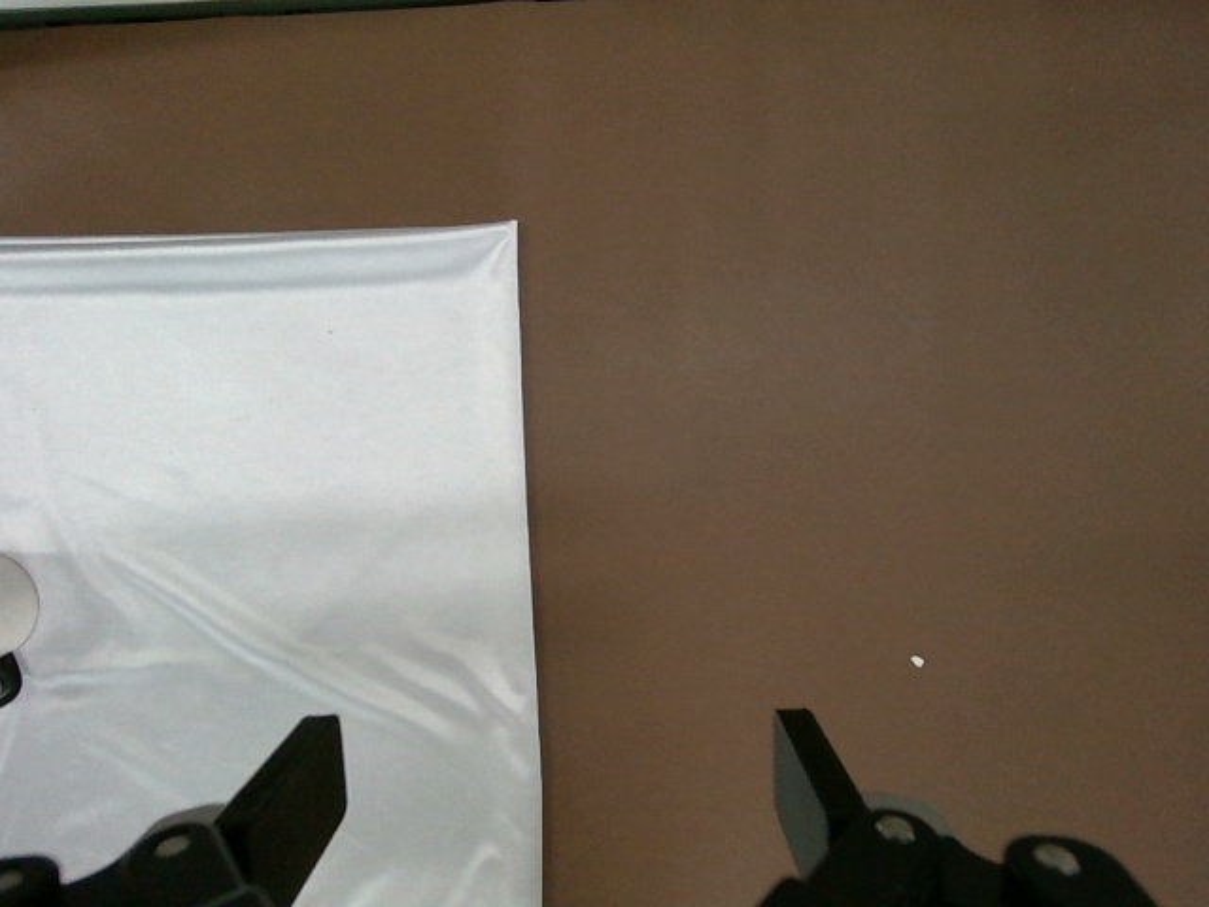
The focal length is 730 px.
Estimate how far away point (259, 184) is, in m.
0.560
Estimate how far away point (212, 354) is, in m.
0.567
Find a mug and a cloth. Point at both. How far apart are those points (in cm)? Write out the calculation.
Mug: pixel (14, 601), depth ≈ 57.0 cm
Cloth: pixel (263, 437), depth ≈ 57.0 cm
Difference across the image ≈ 23.6 cm
Depth difference = 57.0 - 57.0 = 0.0 cm
Total distance = sqrt(difference across the image^2 + depth difference^2) = sqrt(23.6^2 + 0.0^2) = 23.6 cm
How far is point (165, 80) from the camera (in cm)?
55.8
